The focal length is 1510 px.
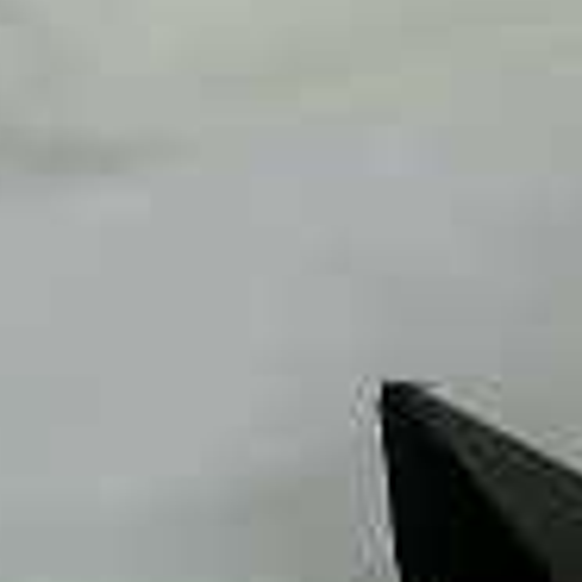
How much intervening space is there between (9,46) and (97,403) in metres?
0.088

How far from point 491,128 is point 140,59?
0.080 meters

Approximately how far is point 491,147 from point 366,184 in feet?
0.090

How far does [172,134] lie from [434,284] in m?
0.081

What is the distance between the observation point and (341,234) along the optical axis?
29.1 centimetres

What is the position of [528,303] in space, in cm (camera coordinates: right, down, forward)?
(5.1, 0.3, 33.5)

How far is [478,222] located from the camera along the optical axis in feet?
1.011

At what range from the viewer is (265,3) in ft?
0.808

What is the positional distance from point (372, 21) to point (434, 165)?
0.041 meters

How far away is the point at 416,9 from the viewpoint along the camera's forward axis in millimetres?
261

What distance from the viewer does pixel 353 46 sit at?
0.260m

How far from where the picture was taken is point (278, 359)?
0.307 meters

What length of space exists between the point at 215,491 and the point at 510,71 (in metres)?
0.110

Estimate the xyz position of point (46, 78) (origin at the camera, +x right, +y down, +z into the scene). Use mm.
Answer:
(-38, -33, 233)

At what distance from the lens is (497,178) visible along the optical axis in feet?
0.991

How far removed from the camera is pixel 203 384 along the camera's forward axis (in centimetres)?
30.1

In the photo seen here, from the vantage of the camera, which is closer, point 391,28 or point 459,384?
point 391,28

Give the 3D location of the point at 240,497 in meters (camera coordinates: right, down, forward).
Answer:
(-0.011, 0.045, 0.333)

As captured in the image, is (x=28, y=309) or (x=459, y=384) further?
(x=459, y=384)

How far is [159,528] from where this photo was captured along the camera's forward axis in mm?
326
